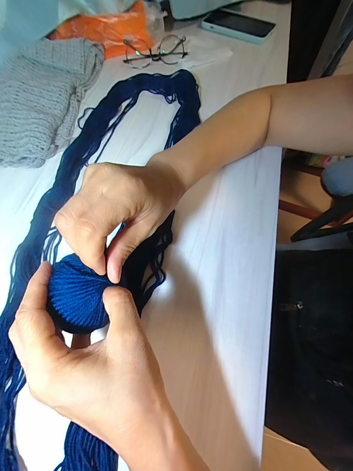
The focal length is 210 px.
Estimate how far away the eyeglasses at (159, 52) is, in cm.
44.3
